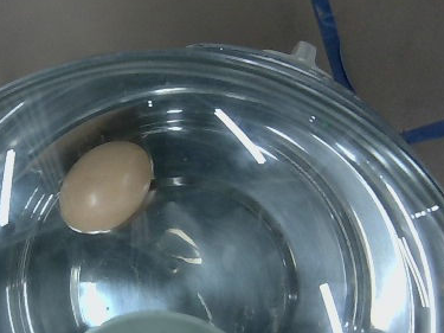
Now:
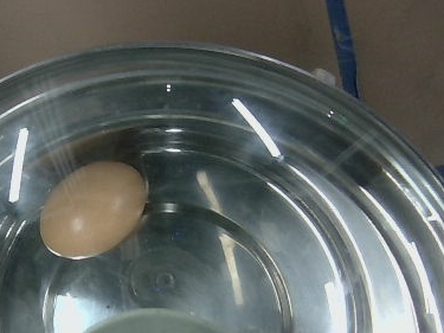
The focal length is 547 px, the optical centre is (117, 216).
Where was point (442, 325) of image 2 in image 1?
[425, 256]
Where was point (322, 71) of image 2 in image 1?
[305, 44]
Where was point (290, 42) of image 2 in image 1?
[276, 22]
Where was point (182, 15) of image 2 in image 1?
[175, 7]
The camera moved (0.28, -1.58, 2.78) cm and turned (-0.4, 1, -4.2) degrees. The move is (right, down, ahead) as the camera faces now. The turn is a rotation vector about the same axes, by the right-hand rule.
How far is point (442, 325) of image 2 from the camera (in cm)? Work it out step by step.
Match in image 1: (425, 256)
Lens distortion: small
With the camera's turn undone = (425, 256) rotated by (0.4, -1, 4.2) degrees = (409, 274)
Parallax in y = 274 - 325 = -51 px
Pixels from centre = 274 - 216 = 58 px
Depth = (focal length * move down - pixels from centre * move ahead) / parallax = (547 * (-1.58) - 58 * 2.78) / (-51) = (-864.26 - 161.24) / (-51) = -1025.5 / (-51) = 20.1 cm
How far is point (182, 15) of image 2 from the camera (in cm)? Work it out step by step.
Match in image 1: (175, 7)
Lens distortion: small
With the camera's turn undone = (175, 7) rotated by (0.4, -1, 4.2) degrees = (181, 7)
Parallax in y = 7 - 15 = -8 px, too small to triangulate
Depth ≈ 32.5 cm
